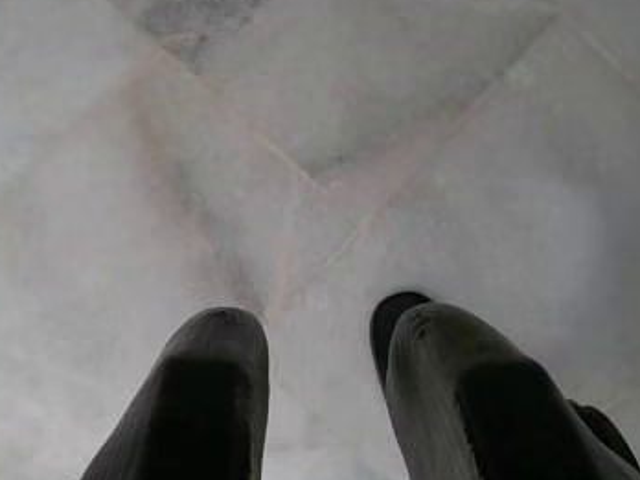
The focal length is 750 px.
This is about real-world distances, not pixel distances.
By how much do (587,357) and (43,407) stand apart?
19.75 inches

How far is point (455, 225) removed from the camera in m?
0.67

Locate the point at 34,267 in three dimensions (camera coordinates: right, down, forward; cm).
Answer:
(-27.5, 2.7, 70.4)

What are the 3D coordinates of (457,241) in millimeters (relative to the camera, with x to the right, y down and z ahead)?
(119, 2, 666)

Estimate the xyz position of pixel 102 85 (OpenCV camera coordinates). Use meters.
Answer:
(-0.206, -0.145, 0.704)

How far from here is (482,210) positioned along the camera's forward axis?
2.180 ft

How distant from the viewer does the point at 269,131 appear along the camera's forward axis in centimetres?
68.6

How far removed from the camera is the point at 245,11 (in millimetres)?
693

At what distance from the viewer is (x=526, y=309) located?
25.93 inches

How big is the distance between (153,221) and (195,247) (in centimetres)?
4.7

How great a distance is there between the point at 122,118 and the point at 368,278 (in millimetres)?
274

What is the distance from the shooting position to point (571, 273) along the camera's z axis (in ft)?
2.15

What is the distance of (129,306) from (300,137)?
0.22 meters

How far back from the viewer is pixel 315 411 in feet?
2.21

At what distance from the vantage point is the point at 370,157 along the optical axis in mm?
675

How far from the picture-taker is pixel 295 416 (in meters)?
0.67

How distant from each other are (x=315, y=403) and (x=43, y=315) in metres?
0.27

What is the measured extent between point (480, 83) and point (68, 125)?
1.250 ft
